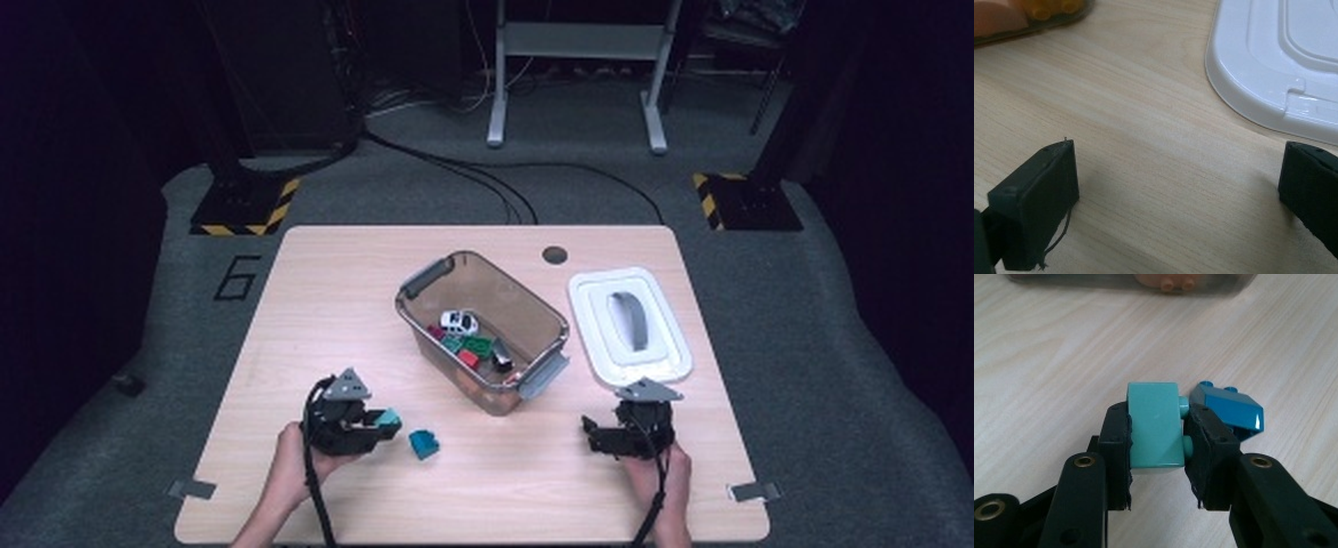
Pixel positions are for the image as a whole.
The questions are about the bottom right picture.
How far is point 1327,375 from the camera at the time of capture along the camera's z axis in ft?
0.634

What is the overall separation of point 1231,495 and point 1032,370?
5.29 inches

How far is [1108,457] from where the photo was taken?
0.075 metres

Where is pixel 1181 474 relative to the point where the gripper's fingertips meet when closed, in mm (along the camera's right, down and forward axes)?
(14, 29, 30)

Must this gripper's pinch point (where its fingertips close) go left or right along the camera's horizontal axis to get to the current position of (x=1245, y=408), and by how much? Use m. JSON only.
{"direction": "right", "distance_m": 0.045}

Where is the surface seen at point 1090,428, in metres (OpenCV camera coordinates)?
(-0.039, 0.010, 0.143)

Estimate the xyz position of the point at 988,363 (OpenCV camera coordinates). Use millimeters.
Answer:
(-105, -30, 146)

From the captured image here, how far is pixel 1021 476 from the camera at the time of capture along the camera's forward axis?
12.6 cm

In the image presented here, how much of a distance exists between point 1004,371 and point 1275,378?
18.3cm

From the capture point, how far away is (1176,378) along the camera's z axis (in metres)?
0.168

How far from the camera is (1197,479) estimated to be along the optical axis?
8.7 centimetres

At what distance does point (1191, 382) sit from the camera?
169 mm

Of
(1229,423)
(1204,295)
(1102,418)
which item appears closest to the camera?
(1229,423)

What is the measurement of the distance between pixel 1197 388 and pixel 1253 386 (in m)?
0.051

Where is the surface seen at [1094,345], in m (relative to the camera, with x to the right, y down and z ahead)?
(-0.042, -0.045, 0.165)

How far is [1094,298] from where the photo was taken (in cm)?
18.1

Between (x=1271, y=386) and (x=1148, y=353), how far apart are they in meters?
0.089

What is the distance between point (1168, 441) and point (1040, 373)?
0.102 meters

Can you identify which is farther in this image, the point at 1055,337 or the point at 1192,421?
the point at 1055,337

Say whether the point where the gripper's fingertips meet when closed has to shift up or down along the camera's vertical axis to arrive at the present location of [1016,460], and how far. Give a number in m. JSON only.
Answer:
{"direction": "down", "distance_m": 0.019}

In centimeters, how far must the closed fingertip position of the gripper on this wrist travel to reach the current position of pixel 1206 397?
3.1

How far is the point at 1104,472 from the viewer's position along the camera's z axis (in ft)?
0.221

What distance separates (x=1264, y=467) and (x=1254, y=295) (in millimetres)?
189

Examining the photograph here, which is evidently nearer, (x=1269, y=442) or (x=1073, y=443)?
(x=1073, y=443)

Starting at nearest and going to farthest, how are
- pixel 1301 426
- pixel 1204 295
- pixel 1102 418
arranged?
pixel 1102 418 < pixel 1301 426 < pixel 1204 295

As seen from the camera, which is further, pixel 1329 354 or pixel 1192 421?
pixel 1329 354

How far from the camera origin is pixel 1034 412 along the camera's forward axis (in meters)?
0.140
